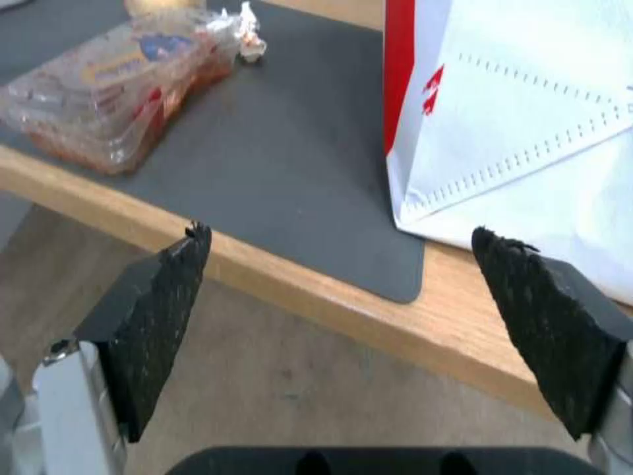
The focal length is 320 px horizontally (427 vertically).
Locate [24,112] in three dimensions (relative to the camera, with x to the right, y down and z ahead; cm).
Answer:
(-21.1, -6.7, 22.8)

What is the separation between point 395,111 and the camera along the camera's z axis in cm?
23.8

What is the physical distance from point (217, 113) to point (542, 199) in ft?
0.910

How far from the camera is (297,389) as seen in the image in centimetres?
94.0

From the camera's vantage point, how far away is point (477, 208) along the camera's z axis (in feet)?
0.714

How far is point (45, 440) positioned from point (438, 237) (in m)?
0.226

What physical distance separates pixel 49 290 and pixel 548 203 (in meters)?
1.367

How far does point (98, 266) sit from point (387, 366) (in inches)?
41.03

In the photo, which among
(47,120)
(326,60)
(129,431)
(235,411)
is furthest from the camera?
(235,411)

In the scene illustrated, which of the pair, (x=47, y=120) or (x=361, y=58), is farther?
(x=361, y=58)

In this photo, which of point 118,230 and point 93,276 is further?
point 93,276

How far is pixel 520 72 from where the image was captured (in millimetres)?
174

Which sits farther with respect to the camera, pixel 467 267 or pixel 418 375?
pixel 418 375

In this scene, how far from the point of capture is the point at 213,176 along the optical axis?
263 mm

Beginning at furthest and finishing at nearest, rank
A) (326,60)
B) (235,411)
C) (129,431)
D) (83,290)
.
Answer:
(83,290), (235,411), (326,60), (129,431)

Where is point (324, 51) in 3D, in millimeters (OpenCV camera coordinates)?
(9, -188, 430)

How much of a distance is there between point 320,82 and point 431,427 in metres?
0.838

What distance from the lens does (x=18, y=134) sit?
0.879 feet

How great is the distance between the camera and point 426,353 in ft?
0.654

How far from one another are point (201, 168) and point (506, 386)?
0.817ft

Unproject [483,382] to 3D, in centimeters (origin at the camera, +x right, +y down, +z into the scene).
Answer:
(10.1, 6.6, 19.4)

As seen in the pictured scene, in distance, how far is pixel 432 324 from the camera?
0.656ft

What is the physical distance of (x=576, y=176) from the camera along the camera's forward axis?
0.186m
